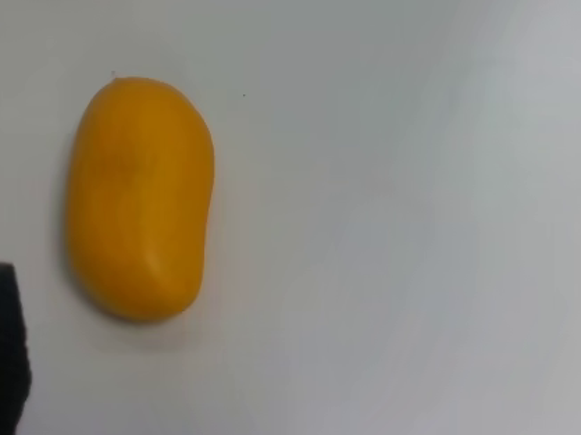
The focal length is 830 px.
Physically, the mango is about four inches in length.
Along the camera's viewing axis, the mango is fifteen inches out.
